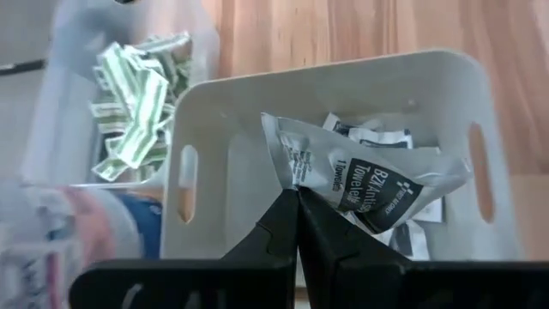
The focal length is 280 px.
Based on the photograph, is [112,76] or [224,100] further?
[112,76]

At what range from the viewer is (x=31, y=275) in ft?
0.415

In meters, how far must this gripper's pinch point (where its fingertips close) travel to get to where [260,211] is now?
0.139

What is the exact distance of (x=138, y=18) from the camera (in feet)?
0.969

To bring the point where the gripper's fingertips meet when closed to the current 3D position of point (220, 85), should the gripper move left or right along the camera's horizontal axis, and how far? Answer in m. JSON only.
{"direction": "left", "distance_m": 0.051}

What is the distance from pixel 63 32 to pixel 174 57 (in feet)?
0.340

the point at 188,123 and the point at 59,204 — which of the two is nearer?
the point at 59,204

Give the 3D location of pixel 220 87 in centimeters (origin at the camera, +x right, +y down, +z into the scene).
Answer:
(-4.1, -5.1, 20.7)

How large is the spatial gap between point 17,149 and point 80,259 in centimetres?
201.8

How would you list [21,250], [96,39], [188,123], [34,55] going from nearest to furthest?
[21,250], [188,123], [96,39], [34,55]

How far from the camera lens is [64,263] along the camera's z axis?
0.465 feet

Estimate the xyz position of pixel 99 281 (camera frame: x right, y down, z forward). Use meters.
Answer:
(-0.022, 0.015, 0.034)

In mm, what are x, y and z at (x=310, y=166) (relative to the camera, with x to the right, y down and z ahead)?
(13, 4, 106)

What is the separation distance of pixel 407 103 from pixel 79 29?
0.320 metres

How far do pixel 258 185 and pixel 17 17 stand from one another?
2575 mm

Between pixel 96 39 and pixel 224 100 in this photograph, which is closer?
pixel 224 100

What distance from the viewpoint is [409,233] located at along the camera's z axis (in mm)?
197

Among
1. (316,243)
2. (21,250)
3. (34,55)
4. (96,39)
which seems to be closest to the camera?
(316,243)

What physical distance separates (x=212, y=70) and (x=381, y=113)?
170mm

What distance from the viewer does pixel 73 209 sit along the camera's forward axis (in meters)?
0.162

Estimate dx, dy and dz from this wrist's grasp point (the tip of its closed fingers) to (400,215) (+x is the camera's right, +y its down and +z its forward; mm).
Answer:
(40, 5, 3)

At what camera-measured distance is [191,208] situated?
0.213 metres

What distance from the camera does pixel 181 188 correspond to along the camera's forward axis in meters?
0.207

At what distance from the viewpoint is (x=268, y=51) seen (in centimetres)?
28.3

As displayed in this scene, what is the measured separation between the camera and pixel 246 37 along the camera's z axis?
0.965 feet

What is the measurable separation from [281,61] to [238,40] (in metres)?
0.058

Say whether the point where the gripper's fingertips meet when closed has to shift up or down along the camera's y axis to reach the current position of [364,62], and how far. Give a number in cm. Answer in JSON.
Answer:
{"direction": "up", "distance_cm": 8.1}
